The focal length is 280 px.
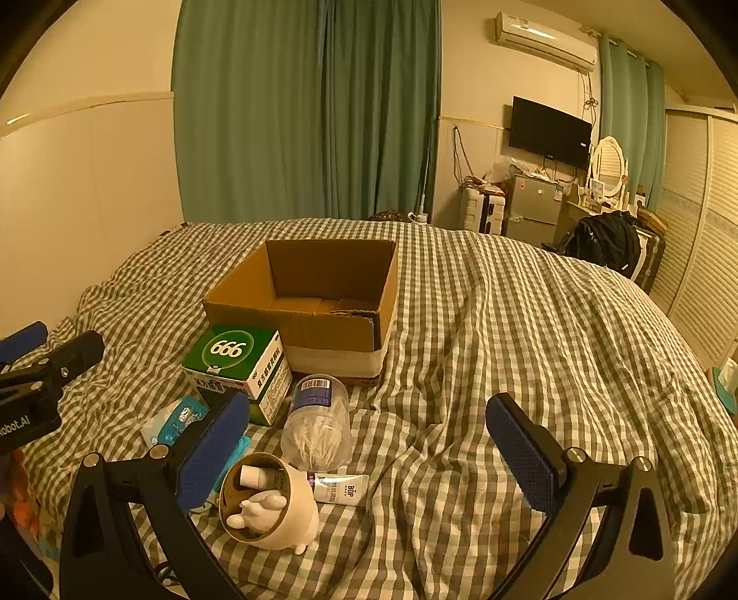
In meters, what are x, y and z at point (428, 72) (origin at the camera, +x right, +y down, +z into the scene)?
(0.473, -1.874, 1.634)

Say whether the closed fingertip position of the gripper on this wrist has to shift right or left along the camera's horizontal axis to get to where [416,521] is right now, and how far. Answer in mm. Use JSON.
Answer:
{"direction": "right", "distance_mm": 38}

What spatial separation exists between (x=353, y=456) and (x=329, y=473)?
3.1 centimetres

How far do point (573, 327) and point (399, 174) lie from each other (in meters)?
2.172

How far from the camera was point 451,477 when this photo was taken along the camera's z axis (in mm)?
221

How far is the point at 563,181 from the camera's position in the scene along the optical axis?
1.757 metres

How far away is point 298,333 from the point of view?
0.957 ft

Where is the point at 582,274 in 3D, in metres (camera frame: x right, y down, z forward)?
(0.515, -0.084, 0.540)

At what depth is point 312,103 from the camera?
5.597 feet

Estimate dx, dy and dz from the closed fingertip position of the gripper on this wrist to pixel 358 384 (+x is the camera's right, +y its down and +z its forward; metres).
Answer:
(-0.014, 0.052, 0.203)

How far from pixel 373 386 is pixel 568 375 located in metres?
0.252

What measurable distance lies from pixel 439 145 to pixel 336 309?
6.717ft

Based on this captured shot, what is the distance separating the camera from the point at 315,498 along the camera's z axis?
206 mm

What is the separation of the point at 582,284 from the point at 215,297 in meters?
0.688

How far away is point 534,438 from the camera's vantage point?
70 mm

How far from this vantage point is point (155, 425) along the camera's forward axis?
0.761ft

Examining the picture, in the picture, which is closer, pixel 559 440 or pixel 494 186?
pixel 559 440

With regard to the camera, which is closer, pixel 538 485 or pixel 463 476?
pixel 538 485

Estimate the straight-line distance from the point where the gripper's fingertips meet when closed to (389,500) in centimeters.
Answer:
15.0

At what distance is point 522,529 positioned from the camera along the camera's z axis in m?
0.160

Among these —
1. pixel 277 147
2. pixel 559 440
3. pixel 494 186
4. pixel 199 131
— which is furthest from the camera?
pixel 494 186

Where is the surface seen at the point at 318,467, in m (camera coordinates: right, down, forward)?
(-0.046, 0.144, 0.228)

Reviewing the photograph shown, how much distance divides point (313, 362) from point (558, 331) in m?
0.376

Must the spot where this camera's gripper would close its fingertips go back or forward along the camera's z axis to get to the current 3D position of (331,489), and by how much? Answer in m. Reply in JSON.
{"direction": "forward", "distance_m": 0.084}

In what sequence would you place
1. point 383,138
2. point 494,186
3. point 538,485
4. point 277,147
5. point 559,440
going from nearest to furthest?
point 538,485
point 559,440
point 277,147
point 494,186
point 383,138

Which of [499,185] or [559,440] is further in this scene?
[499,185]

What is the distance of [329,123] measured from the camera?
1.930 metres
